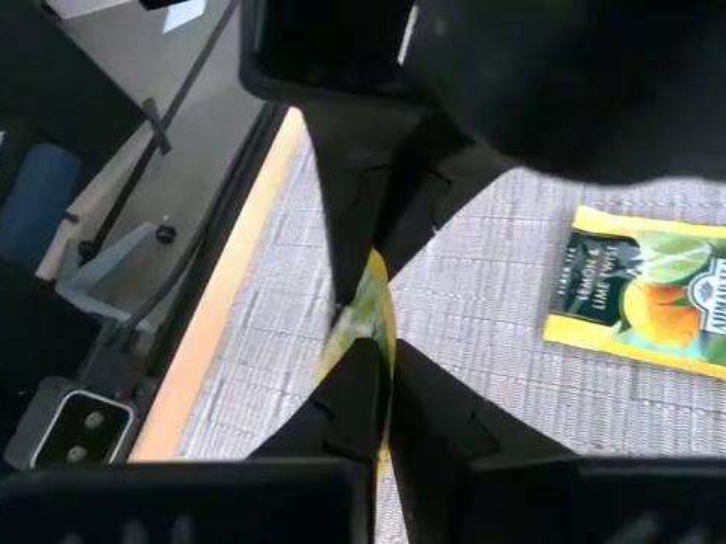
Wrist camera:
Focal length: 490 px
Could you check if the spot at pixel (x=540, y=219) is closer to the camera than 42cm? yes
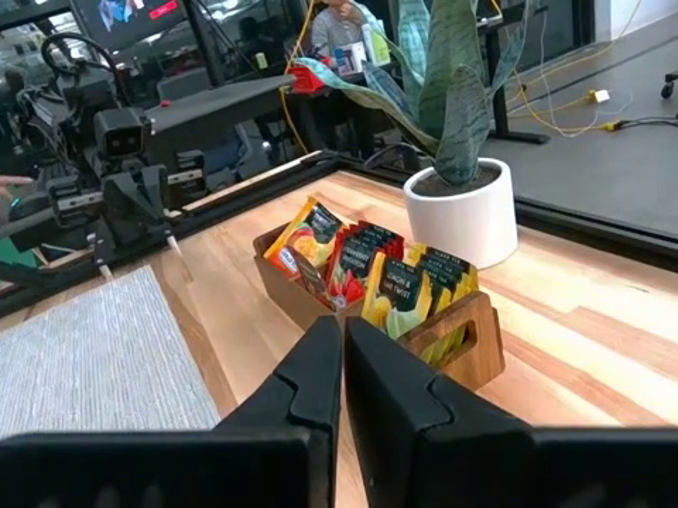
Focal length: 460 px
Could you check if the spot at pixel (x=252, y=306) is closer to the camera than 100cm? yes
